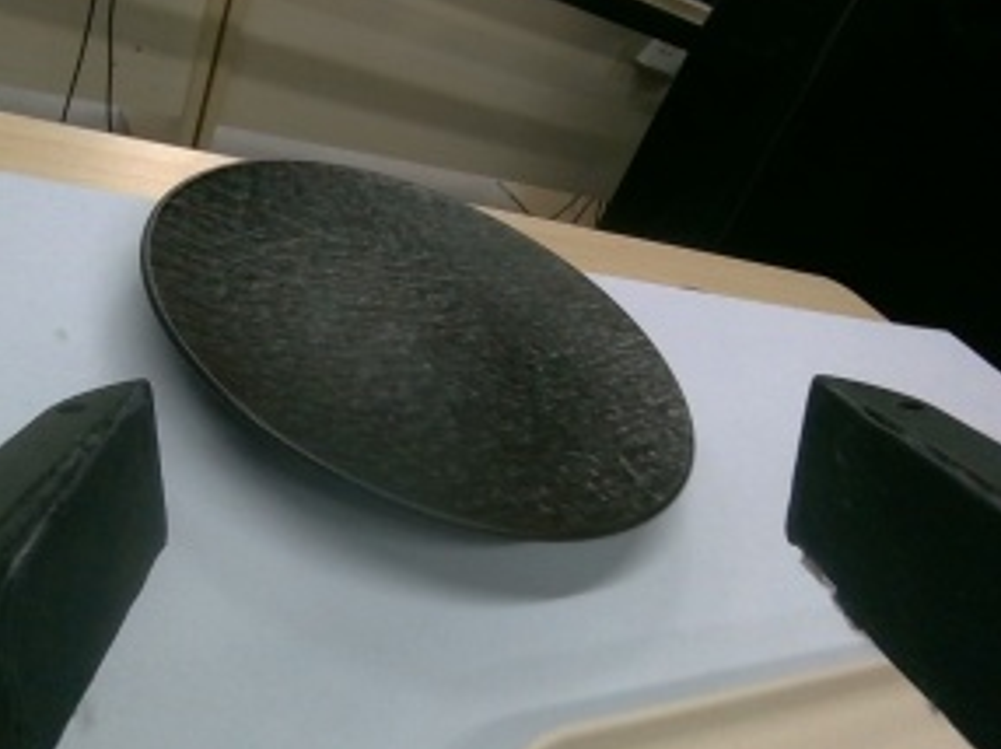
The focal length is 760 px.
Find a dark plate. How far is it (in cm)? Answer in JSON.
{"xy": [414, 344], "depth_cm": 28.3}
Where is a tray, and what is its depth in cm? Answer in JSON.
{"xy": [712, 736], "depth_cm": 19.6}
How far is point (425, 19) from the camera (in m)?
1.459
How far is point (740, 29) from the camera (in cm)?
128.2
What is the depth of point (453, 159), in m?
1.697
